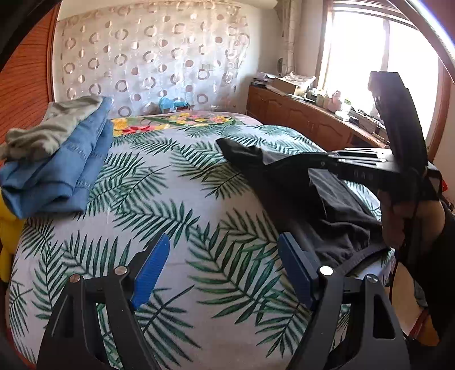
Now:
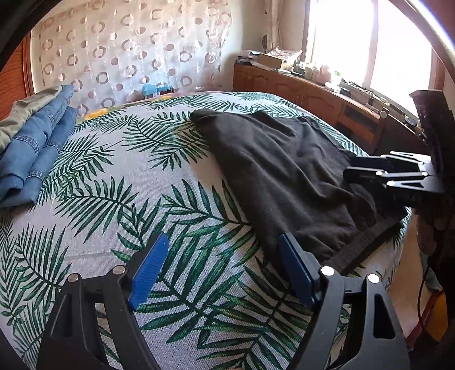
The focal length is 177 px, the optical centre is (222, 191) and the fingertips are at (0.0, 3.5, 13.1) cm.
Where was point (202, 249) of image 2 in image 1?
[255, 260]
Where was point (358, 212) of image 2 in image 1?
[356, 238]
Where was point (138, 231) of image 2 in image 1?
[205, 247]
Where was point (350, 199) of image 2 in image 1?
[351, 229]
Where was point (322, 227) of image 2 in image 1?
[331, 248]
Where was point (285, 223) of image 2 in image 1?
[308, 243]
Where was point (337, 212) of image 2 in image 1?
[341, 238]
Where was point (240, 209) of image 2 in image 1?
[276, 232]
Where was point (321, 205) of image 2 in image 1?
[331, 232]
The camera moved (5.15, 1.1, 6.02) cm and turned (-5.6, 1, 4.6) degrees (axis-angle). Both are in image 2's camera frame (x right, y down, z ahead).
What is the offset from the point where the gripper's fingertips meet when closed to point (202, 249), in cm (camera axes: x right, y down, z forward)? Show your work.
In image 1: (255, 260)
Lens distortion: too large to triangulate
Depth by eye: about 12.4 cm
Right of the camera: about -1.5 cm
Down from the camera: about 4.3 cm
Offset = (right, down, depth) - fingertips = (-1.5, 4.3, 12.4) - (0.0, 3.5, 13.1) = (-1.5, 0.8, -0.7) cm
Between the fingers? yes
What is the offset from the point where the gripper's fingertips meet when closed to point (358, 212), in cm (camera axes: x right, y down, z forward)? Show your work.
In image 1: (356, 238)
Lens distortion: too large to triangulate
Depth by eye: about 13.7 cm
Right of the camera: about 13.5 cm
Down from the camera: about 2.1 cm
Offset = (right, down, depth) - fingertips = (13.5, 2.1, 13.7) - (0.0, 3.5, 13.1) = (13.5, -1.4, 0.6) cm
Between the fingers? no
